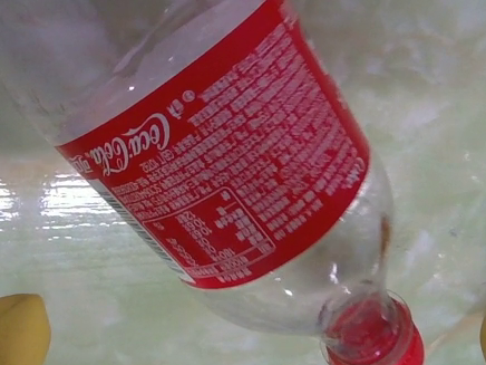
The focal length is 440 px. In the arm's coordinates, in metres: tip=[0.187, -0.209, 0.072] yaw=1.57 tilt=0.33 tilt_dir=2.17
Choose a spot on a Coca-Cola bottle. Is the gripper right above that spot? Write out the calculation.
Coca-Cola bottle: at (226, 176)
Going straight down, the gripper lands at: (217, 186)
Error right in the picture ≈ -0.008 m, after correcting for the viewing angle (in raw pixels, the point is right of the landing spot)
Error up in the picture ≈ 0.028 m
Picture right, in the arm's axes = (cos(yaw), sin(yaw)) = (cos(1.57), sin(1.57)) = (0.001, 1.000)
Picture up, in the arm's axes = (-sin(yaw), cos(yaw)) = (-1.000, 0.001)
Move = error right × picture right + error up × picture up = -0.008 × (0.001, 1.000) + 0.028 × (-1.000, 0.001) = (-0.028, -0.008) m
New position = tip + move = (0.187, -0.209) + (-0.028, -0.008) = (0.159, -0.217) m
Distance to move = √((-0.028)² + (-0.008)²) = 0.029 m
Lined up (within 0.02 m)? 0.029 ≥ 0.02, so no
